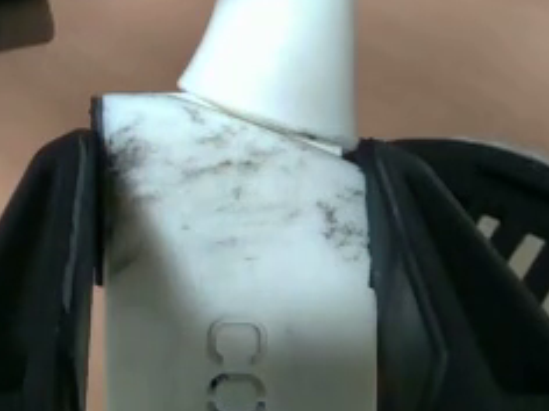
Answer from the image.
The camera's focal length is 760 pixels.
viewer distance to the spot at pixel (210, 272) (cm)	11.9
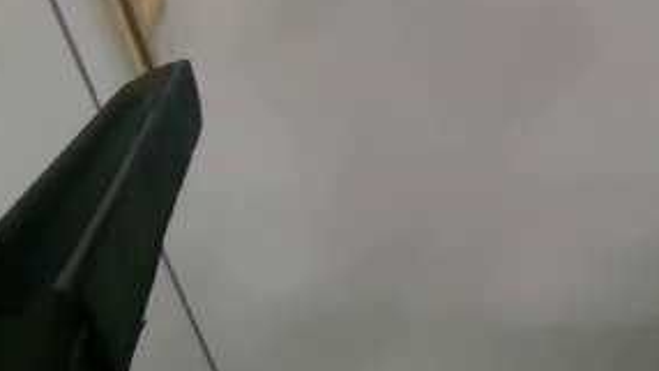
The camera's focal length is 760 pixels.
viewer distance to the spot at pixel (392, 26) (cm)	27.9
